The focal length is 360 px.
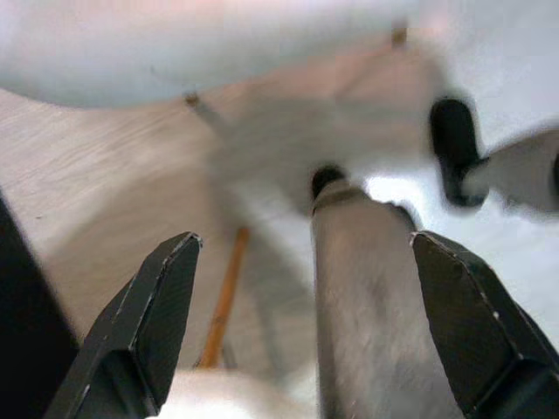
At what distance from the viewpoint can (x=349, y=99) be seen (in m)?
0.585

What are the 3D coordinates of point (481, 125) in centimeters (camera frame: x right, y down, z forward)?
(32.7, -13.7, 58.4)

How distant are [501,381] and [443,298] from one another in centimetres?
2.5

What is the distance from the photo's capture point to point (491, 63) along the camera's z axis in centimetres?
56.6

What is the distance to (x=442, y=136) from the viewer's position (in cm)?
57.2

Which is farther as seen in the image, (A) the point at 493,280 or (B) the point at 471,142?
(B) the point at 471,142

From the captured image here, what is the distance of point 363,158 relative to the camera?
0.605 meters

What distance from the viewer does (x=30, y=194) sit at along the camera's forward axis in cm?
64.2

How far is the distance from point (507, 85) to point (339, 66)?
0.271 m

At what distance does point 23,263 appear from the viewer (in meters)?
0.661

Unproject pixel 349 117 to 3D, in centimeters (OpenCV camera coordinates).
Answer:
(11.1, -15.1, 59.2)

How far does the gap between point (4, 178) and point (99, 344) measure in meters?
0.733

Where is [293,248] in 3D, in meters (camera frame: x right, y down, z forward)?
(0.019, 0.071, 0.636)

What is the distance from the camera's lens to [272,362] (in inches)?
26.42

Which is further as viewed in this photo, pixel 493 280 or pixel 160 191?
pixel 160 191

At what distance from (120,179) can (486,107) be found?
2.089 ft

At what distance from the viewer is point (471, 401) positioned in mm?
76

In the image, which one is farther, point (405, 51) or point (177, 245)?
point (405, 51)

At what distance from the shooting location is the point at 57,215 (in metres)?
0.656

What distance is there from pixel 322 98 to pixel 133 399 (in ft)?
1.872

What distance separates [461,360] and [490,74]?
62.2 cm
